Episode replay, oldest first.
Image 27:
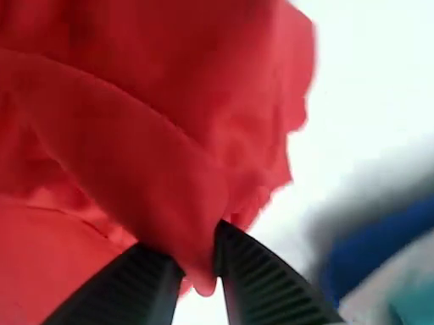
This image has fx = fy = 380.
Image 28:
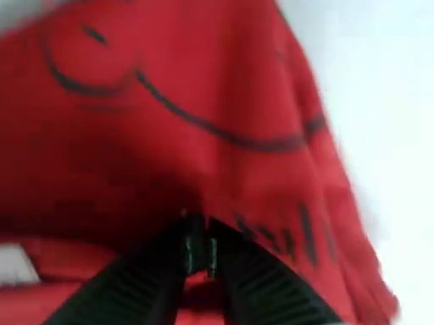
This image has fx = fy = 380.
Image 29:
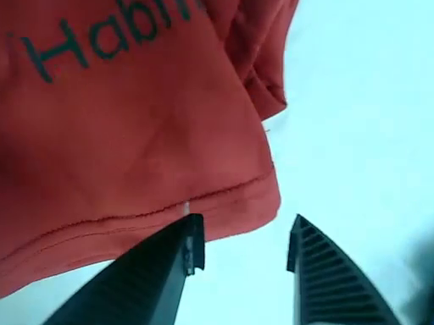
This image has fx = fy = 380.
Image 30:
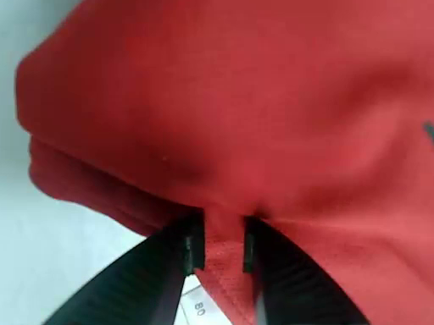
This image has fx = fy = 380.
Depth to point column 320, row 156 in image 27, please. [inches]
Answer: About 8.1 inches from the camera.
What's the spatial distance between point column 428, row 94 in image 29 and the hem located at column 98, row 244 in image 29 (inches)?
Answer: 6.2 inches or so.
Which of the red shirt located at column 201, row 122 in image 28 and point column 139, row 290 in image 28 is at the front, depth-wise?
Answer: Closer: point column 139, row 290 in image 28
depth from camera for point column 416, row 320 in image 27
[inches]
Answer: The camera is 6.4 inches from point column 416, row 320 in image 27.
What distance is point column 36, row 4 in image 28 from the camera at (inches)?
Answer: Maybe 4.8 inches.
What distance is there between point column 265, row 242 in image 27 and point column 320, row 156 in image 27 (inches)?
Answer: It comes to 2.2 inches.
